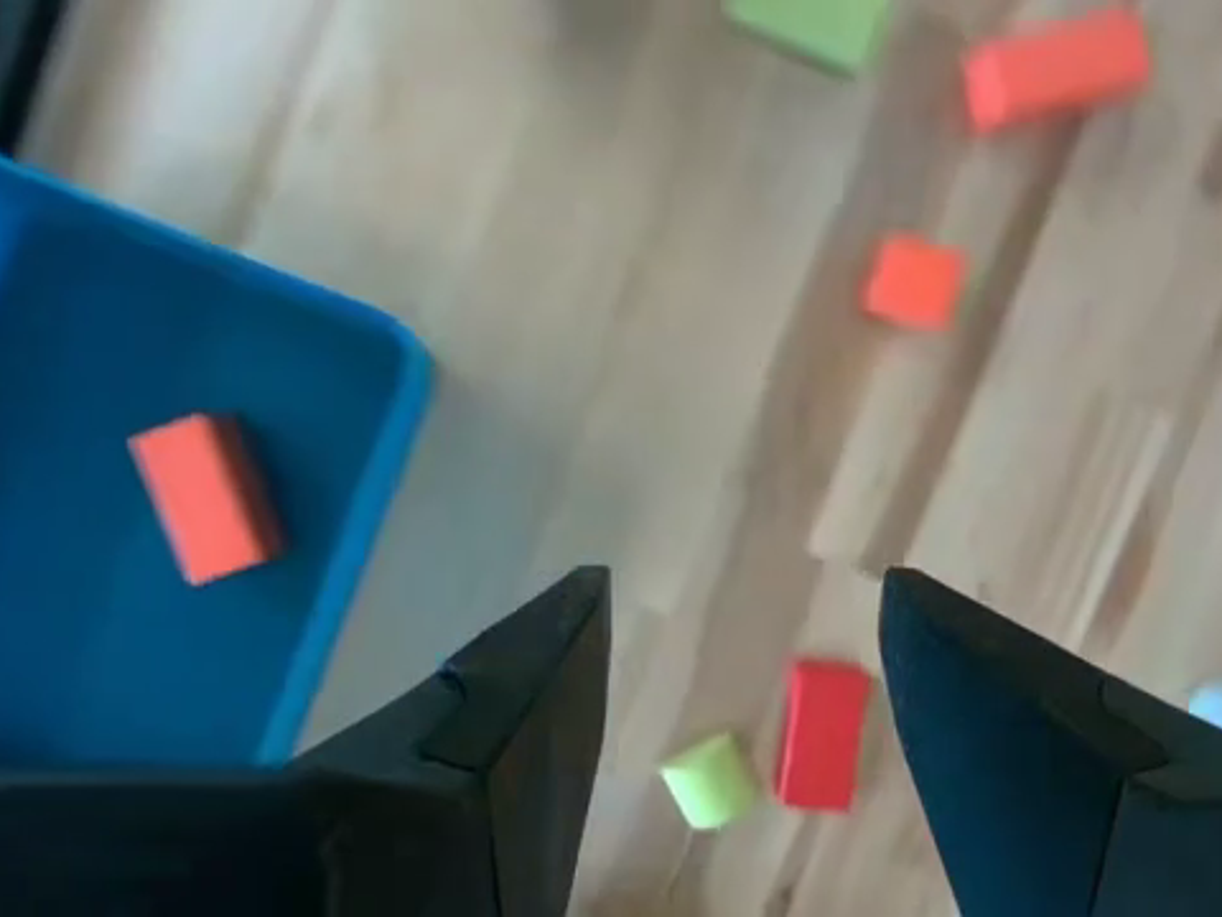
Which side of the red block located at (204, 497) would you tap to send it away from the middle of the picture, left or right?
=> right
Would a block dropped immediately to the image-left of the red block located at (204, 497) crowd the space between the red block located at (204, 497) and the yellow-green block located at (706, 778)?
=> no
